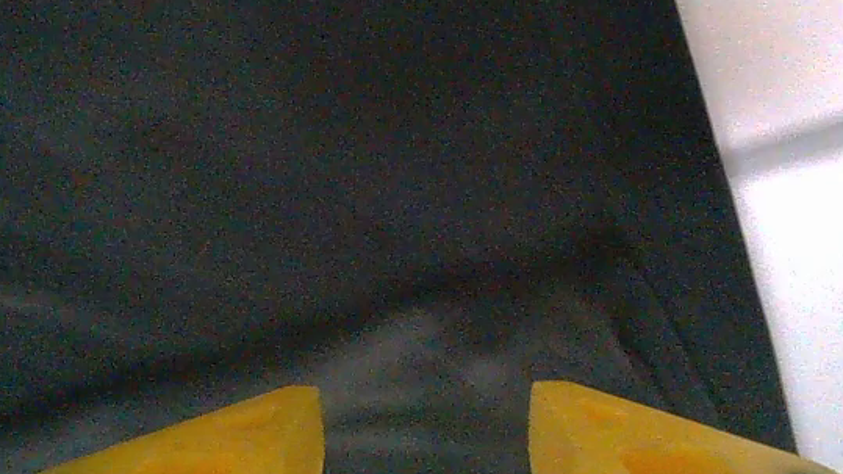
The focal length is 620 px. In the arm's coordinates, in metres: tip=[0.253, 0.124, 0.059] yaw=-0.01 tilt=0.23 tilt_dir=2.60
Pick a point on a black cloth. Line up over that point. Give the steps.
Black cloth: pixel (316, 96)
Spot straight below the gripper: (467, 267)
Gap right in the image ≈ -0.031 m
Gap up in the image ≈ 0.039 m
Image right, in the arm's axes = (cos(yaw), sin(yaw)) = (cos(-0.01), sin(-0.01)) = (1.000, -0.010)
Image up, in the arm's axes = (-sin(yaw), cos(yaw)) = (0.010, 1.000)
Move = gap right * image right + gap up * image up = -0.031 * (1.000, -0.010) + 0.039 * (0.010, 1.000) = (-0.031, 0.039) m
New position = tip + move = (0.253, 0.124) + (-0.031, 0.039) = (0.222, 0.163) m
Distance to move = sqrt((-0.031)^2 + 0.039^2) = 0.050 m
Already lined up (within 0.02 m)? 0.050 >= 0.02, so no
